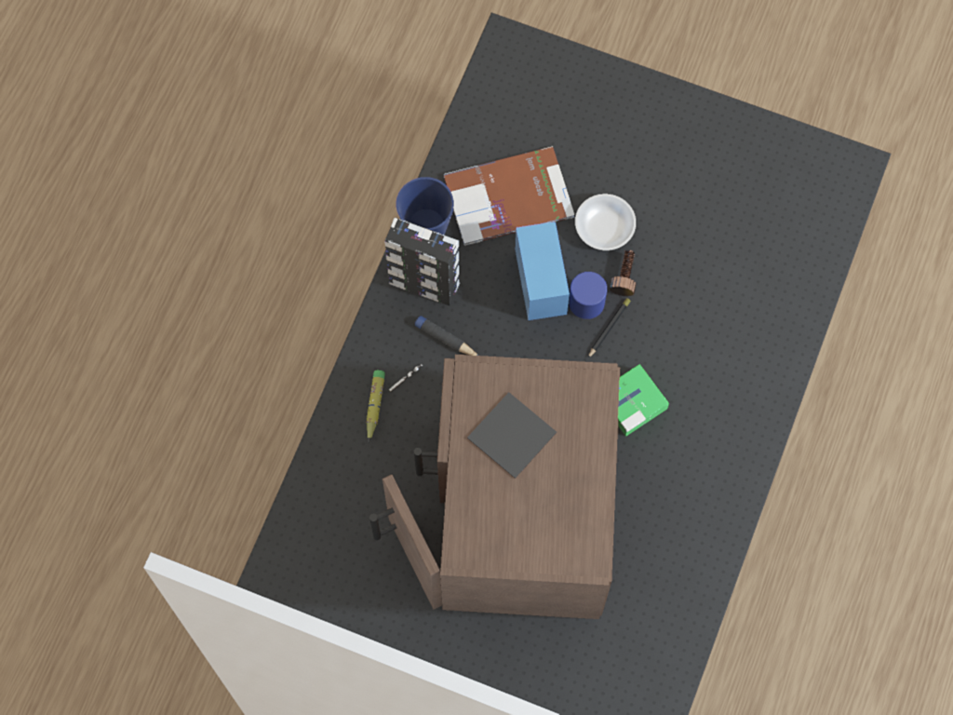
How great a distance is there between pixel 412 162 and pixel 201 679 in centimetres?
109.0

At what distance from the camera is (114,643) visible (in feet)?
11.942

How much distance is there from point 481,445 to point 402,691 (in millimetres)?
392

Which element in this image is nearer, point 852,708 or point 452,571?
point 452,571

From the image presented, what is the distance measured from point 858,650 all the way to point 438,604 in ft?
3.620

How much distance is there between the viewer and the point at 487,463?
270.5cm

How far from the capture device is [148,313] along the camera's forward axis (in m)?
3.850

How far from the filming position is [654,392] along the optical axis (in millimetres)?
2942

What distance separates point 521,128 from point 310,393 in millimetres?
894

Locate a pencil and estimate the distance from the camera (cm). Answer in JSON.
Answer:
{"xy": [610, 327], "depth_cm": 299.6}

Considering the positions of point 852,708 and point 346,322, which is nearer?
point 852,708

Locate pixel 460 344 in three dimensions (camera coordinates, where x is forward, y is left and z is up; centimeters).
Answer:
(297.7, 2.4, 1.9)

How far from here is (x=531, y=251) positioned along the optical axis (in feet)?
9.688

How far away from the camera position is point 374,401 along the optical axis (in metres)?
2.948

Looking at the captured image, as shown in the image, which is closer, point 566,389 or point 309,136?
point 566,389

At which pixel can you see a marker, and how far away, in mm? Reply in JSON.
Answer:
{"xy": [443, 336], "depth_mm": 2981}

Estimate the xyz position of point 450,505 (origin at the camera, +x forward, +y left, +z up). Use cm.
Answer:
(268.5, 3.4, -19.9)

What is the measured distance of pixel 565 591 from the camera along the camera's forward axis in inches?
106.38

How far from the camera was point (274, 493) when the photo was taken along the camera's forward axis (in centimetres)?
373.2
